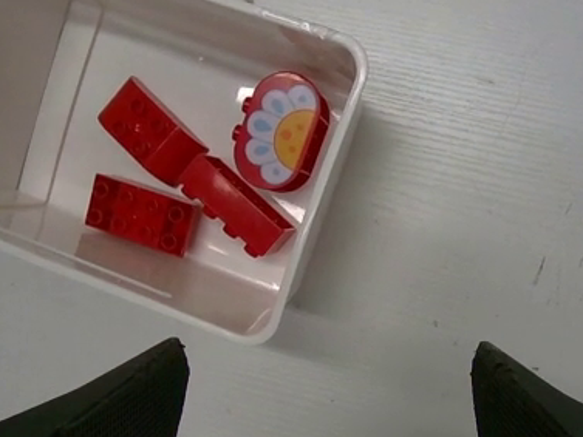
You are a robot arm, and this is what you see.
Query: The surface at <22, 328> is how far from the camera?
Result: 0.405 metres
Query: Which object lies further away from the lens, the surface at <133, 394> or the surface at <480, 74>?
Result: The surface at <480, 74>
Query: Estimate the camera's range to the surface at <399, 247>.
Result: 0.347 metres
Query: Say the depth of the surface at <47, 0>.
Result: 0.372 metres
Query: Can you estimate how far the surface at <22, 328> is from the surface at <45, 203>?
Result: 0.083 metres
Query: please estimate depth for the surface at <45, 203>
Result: 0.399 metres
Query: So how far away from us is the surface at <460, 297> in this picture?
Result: 0.338 metres
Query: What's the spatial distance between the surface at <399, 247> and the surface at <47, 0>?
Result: 0.245 metres
